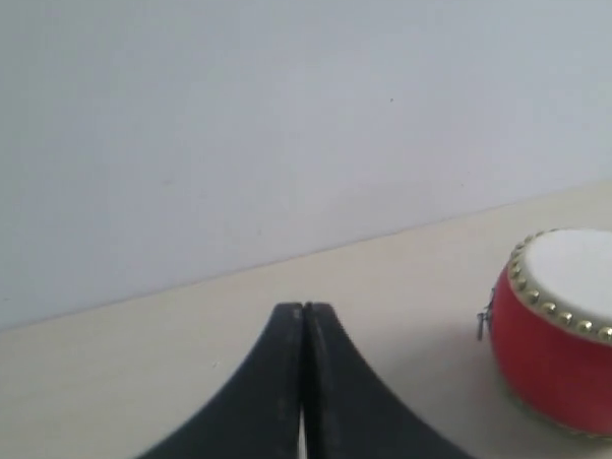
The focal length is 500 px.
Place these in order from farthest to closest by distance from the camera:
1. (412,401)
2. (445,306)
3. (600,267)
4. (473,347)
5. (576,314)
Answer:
(445,306), (473,347), (412,401), (600,267), (576,314)

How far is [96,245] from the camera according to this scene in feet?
1.622

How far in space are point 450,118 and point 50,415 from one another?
0.478 metres

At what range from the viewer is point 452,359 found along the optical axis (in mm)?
439

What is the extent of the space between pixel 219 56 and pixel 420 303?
302mm

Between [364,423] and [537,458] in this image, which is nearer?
[364,423]

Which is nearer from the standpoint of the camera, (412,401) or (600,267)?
(600,267)

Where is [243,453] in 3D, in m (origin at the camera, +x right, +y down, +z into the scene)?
(-0.008, 0.027, 0.063)

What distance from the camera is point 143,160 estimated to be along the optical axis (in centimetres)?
46.7

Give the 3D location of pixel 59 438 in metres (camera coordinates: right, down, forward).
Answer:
(-0.192, 0.162, 0.400)

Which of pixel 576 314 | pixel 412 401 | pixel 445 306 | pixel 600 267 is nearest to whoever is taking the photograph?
pixel 576 314

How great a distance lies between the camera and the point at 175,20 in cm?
41.4

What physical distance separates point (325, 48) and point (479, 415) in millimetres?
341

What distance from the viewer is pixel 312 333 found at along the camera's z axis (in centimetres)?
10.0

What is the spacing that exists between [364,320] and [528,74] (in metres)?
0.329

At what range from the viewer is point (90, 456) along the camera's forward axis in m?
0.385

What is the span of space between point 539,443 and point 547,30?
410 mm

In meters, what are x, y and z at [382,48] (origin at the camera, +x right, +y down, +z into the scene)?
(0.075, -0.178, 0.484)

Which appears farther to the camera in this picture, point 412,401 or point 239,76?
point 239,76

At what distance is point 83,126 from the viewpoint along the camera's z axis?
1.425 ft

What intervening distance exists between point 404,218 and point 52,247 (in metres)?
0.381

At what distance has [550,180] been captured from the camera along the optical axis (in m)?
0.646

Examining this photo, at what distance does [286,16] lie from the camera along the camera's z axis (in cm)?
44.0
